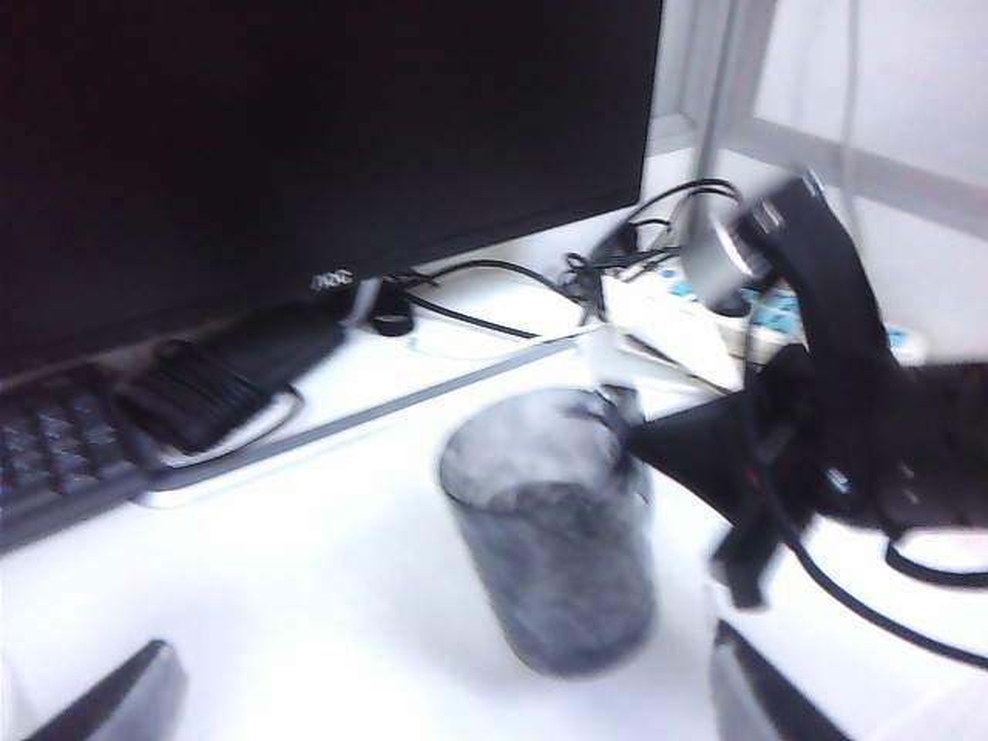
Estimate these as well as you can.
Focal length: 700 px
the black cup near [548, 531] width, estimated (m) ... 0.07
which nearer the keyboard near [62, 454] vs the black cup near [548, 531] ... black cup
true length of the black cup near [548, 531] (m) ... 0.13
